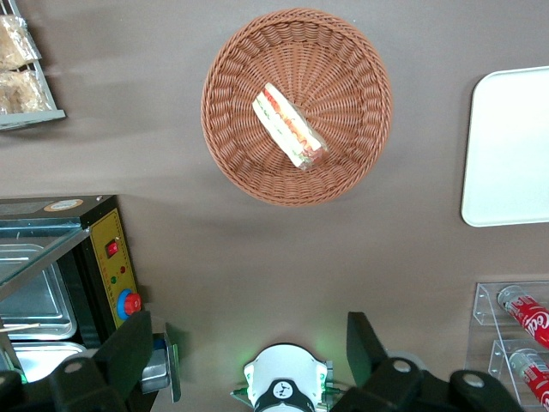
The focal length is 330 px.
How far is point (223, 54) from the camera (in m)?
0.49
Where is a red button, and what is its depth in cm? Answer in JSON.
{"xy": [112, 248], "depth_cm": 60.7}
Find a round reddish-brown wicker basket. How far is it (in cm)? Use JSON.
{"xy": [241, 162], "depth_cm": 57.3}
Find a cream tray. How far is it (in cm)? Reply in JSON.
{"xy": [511, 146], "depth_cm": 55.9}
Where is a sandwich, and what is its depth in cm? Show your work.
Location: (291, 127)
Edge pixels: (272, 138), (300, 114)
Size in pixels = sqrt((300 - 272)^2 + (138 - 114)^2) = 37 px
True size ≈ 5.4 cm
Depth = focal length * true size / size in pixels = 330 * 5.4 / 37 = 48.2 cm
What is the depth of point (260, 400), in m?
0.63
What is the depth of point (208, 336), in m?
0.74
